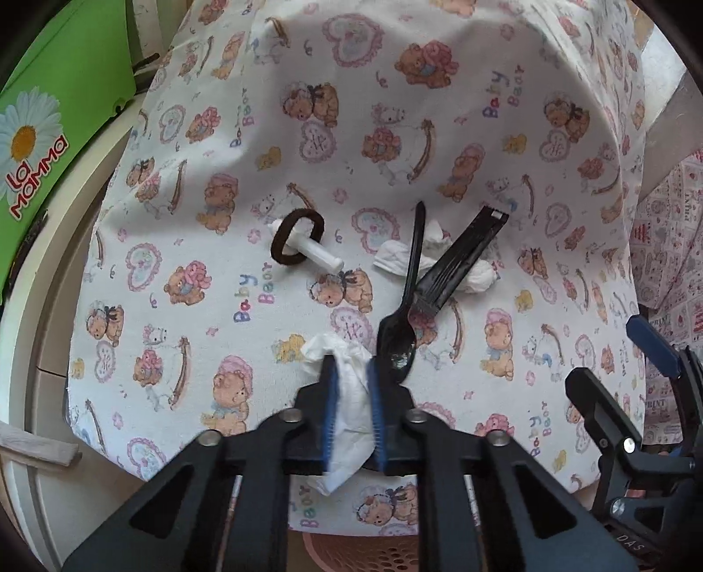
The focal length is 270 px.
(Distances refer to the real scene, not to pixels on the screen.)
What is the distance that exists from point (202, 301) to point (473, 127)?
19.2 cm

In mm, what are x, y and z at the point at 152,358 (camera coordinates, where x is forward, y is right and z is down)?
(127, -119, 39)

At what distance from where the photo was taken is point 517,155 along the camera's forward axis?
13.6 cm

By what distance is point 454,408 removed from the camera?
13.9 centimetres

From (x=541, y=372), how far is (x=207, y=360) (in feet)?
0.720

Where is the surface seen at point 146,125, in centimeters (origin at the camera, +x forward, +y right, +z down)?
(15.6, -18.4, -15.3)

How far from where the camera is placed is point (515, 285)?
0.574 feet

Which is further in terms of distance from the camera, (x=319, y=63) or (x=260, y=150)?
(x=260, y=150)

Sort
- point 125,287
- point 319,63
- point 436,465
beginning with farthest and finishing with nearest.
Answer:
point 125,287
point 319,63
point 436,465

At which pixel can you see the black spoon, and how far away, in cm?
(402, 326), 14.3 cm

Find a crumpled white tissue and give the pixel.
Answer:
[347,423]

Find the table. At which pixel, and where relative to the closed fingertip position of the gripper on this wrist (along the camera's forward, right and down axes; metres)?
(505, 132), offset (-0.006, 0.097, -0.134)

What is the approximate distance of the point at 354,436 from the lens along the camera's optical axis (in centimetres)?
10.3

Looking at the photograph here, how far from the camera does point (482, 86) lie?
4.06 inches

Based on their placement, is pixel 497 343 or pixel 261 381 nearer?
pixel 261 381

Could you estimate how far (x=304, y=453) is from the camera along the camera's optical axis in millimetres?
68

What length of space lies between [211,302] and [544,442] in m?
0.242

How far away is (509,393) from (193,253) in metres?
0.225

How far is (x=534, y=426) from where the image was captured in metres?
0.136

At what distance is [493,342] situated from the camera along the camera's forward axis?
0.157 meters
